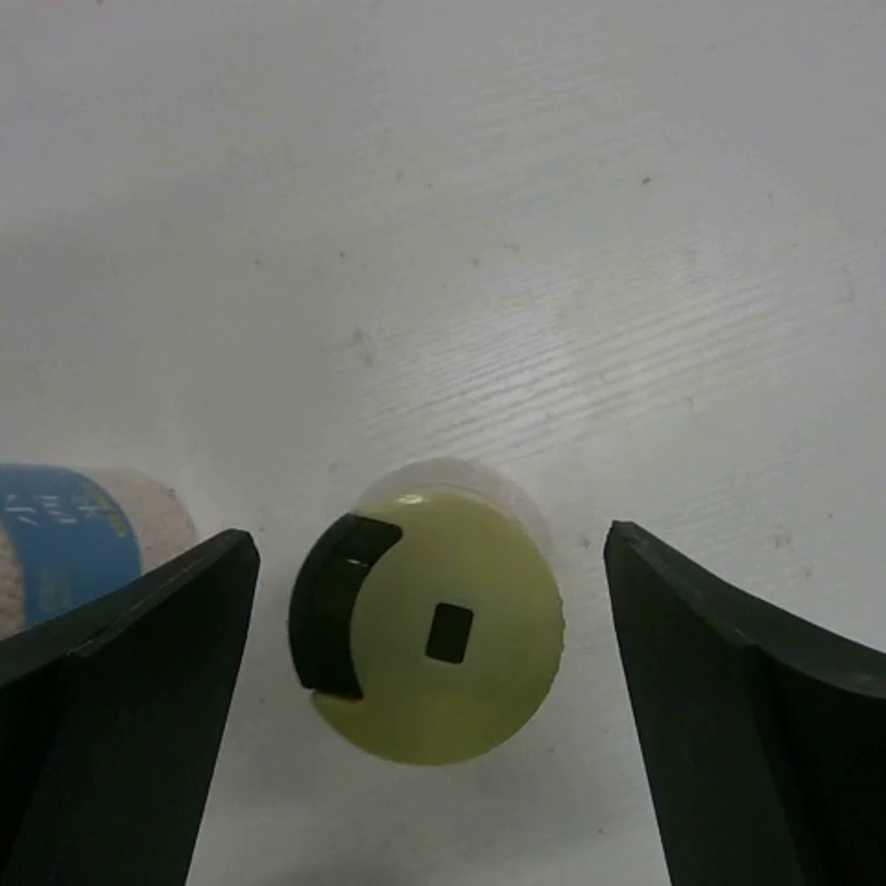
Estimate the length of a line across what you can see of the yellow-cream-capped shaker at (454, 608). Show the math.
Real size: about 4.5 cm
Edges: (289, 642), (555, 588)
Size in the image = sqrt((555 - 289)^2 + (642 - 588)^2) = 271 px
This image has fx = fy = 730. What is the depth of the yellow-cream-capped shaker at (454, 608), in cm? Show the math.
Depth = focal length * real size / size in the image = 730 * 4.5 / 271 = 12.1 cm
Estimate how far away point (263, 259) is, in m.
0.233
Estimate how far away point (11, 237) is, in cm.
23.6
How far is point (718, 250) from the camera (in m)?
0.229
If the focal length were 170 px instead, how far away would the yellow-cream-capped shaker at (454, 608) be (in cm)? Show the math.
Depth = focal length * real size / size in the image = 170 * 4.5 / 271 = 2.8 cm
